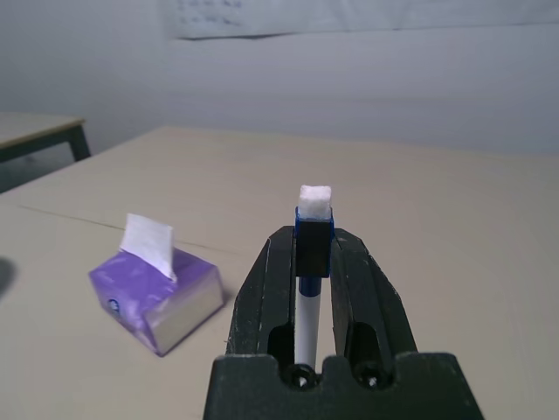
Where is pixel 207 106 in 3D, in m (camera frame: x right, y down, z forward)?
(-0.288, -0.444, 1.489)

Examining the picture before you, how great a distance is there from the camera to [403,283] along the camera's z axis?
446 mm

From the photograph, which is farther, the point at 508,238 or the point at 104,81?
the point at 104,81

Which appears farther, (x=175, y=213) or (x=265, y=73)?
(x=265, y=73)

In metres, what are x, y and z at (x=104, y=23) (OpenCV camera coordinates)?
(-0.725, -0.794, 1.462)

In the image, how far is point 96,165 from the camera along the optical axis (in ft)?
2.894

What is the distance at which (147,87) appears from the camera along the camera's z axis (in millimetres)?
1553

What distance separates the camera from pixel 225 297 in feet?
1.430

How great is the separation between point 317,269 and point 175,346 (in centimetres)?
30.1

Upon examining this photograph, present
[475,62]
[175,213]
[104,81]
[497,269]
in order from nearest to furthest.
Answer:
[497,269]
[175,213]
[475,62]
[104,81]

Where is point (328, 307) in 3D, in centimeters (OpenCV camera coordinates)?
(6.4, 11.4, 40.3)

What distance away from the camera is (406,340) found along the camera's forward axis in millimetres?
76

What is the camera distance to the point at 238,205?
0.657 metres

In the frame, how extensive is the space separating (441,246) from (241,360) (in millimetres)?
515

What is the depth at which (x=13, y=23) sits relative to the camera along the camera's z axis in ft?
5.373

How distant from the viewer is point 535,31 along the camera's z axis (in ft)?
3.222

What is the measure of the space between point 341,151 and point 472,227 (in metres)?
0.411

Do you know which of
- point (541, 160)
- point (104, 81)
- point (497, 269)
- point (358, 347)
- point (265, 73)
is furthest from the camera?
point (104, 81)

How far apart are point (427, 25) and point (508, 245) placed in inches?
33.45

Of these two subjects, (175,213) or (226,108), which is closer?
(175,213)

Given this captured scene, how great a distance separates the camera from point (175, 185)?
29.35 inches

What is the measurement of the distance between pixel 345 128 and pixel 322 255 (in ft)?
4.157

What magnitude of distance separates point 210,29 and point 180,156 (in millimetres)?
673
